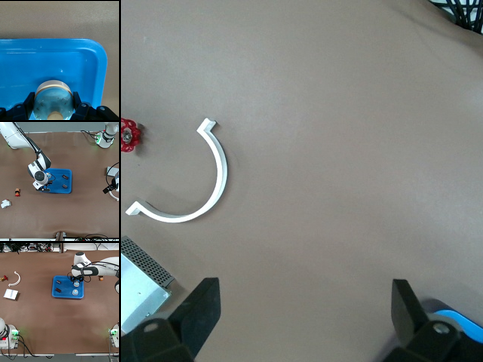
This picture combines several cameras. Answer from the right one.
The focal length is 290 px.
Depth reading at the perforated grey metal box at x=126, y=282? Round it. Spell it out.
Forty-seven centimetres.
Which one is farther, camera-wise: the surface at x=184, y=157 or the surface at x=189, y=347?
The surface at x=184, y=157.
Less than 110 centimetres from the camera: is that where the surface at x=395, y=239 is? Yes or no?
Yes.
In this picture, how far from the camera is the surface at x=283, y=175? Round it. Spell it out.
Forty-seven centimetres.
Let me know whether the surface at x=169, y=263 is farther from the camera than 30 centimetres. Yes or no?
Yes.
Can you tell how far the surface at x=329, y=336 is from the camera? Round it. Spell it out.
Forty-nine centimetres.
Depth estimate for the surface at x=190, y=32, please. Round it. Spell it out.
Forty-six centimetres.
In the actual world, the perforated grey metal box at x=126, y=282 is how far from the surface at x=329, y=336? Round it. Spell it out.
Thirty-four centimetres.
